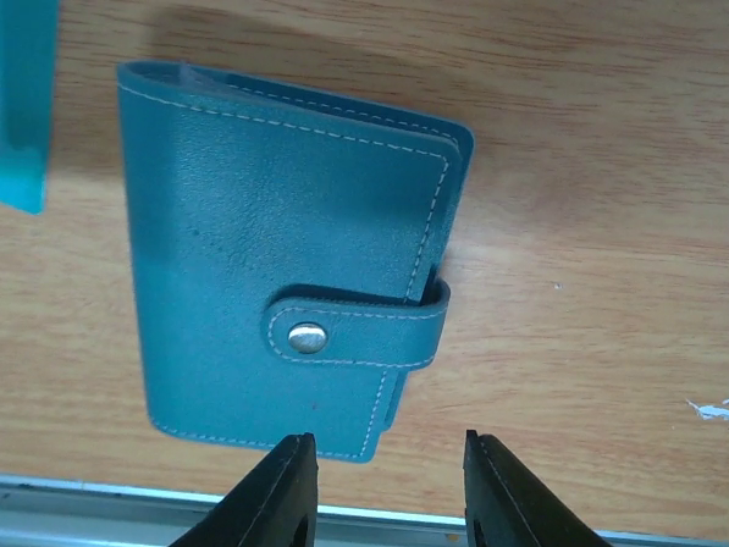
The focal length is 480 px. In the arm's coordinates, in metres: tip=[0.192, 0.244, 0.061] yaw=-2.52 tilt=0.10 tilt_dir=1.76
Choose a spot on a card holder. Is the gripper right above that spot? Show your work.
Card holder: pixel (281, 257)
Where the gripper would land: (396, 353)
Offset right in the picture ≈ -0.027 m
Offset up in the picture ≈ 0.027 m
Picture right, in the arm's axes = (cos(yaw), sin(yaw)) = (cos(-2.52), sin(-2.52)) = (-0.813, -0.582)
Picture up, in the arm's axes = (-sin(yaw), cos(yaw)) = (0.582, -0.813)
Move = offset right × picture right + offset up × picture up = -0.027 × (-0.813, -0.582) + 0.027 × (0.582, -0.813) = (0.038, -0.006) m
Target = tip + move = (0.192, 0.244) + (0.038, -0.006) = (0.230, 0.238) m
Length of the move = √(0.038² + (-0.006)²) = 0.038 m
Lined up (within 0.02 m)? 0.038 ≥ 0.02, so no
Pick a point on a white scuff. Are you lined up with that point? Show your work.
White scuff: pixel (712, 412)
Where the gripper would land: (396, 353)
Offset right in the picture ≈ 0.107 m
Offset up in the picture ≈ -0.042 m
Picture right, in the arm's axes = (cos(yaw), sin(yaw)) = (cos(-2.52), sin(-2.52)) = (-0.813, -0.582)
Picture up, in the arm's axes = (-sin(yaw), cos(yaw)) = (0.582, -0.813)
Move = offset right × picture right + offset up × picture up = 0.107 × (-0.813, -0.582) + (-0.042) × (0.582, -0.813) = (-0.111, -0.028) m
Target = tip + move = (0.192, 0.244) + (-0.111, -0.028) = (0.081, 0.216) m
Length of the move = √((-0.111)² + (-0.028)²) = 0.114 m
Lined up (within 0.02 m)? 0.114 ≥ 0.02, so no
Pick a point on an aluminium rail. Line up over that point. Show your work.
Aluminium rail: pixel (122, 513)
Where the gripper would land: (396, 353)
Offset right in the picture ≈ -0.127 m
Offset up in the picture ≈ -0.123 m
Picture right, in the arm's axes = (cos(yaw), sin(yaw)) = (cos(-2.52), sin(-2.52)) = (-0.813, -0.582)
Picture up, in the arm's axes = (-sin(yaw), cos(yaw)) = (0.582, -0.813)
Move = offset right × picture right + offset up × picture up = -0.127 × (-0.813, -0.582) + (-0.123) × (0.582, -0.813) = (0.032, 0.174) m
Target = tip + move = (0.192, 0.244) + (0.032, 0.174) = (0.224, 0.418) m
Length of the move = √(0.032² + 0.174²) = 0.177 m
Lined up already (within 0.02 m)? 0.177 ≥ 0.02, so no
